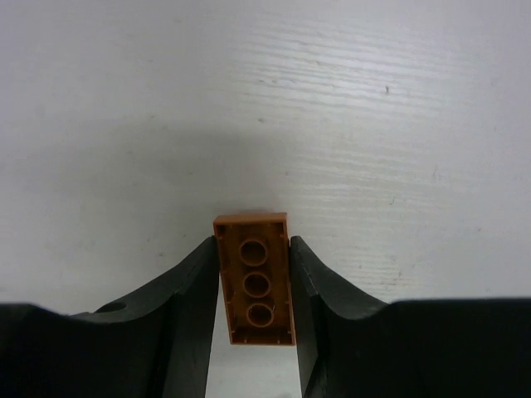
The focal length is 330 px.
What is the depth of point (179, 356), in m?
0.077
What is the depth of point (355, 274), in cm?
17.2
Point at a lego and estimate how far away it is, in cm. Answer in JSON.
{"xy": [253, 242], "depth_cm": 13.8}
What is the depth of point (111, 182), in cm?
15.6
